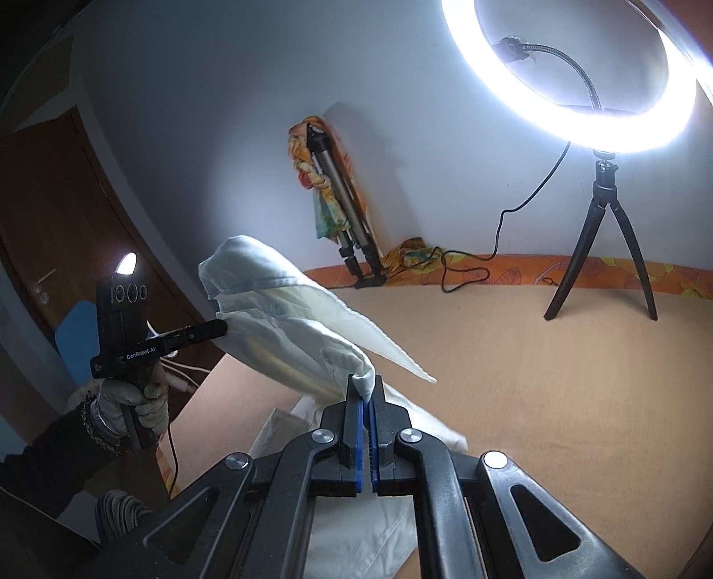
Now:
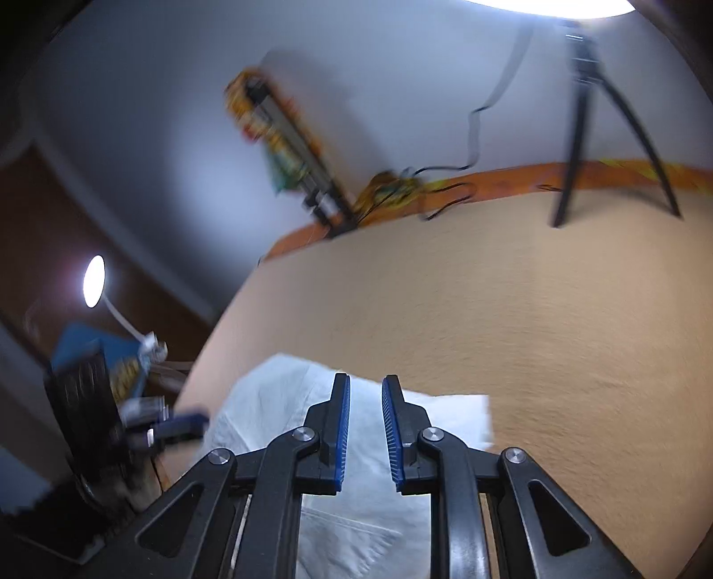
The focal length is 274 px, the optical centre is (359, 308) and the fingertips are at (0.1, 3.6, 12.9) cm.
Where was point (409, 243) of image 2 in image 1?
[426, 310]
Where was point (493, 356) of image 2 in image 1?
[477, 415]
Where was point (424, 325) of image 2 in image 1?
[429, 383]
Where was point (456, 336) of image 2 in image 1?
[451, 396]
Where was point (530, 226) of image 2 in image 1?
[528, 315]
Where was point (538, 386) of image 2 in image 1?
[507, 441]
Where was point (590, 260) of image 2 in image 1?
[568, 350]
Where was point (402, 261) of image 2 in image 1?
[420, 325]
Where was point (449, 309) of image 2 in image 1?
[451, 374]
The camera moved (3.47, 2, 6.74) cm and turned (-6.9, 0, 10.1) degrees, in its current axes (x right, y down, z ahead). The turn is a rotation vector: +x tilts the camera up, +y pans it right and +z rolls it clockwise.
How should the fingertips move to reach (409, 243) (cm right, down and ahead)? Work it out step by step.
Same point in image 1: (426, 310)
Lens distortion: too large to triangulate
Depth by eye ~ 33.4 cm
Right of the camera ~ 6.3 cm
Down from the camera ~ -8.3 cm
Offset = (right, down, depth) - fingertips = (6.3, -8.3, 33.4) - (0.1, 3.6, 12.9) = (6.2, -11.9, 20.5) cm
Would closing now pinch that exact spot? no
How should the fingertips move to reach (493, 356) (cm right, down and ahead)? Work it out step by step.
Same point in image 1: (477, 415)
Lens distortion: too large to triangulate
Depth by eye ~ 19.0 cm
Right of the camera ~ 10.3 cm
Down from the camera ~ 3.6 cm
Offset = (right, down, depth) - fingertips = (10.3, 3.6, 19.0) - (0.1, 3.6, 12.9) = (10.2, 0.0, 6.1) cm
Would closing now pinch that exact spot? no
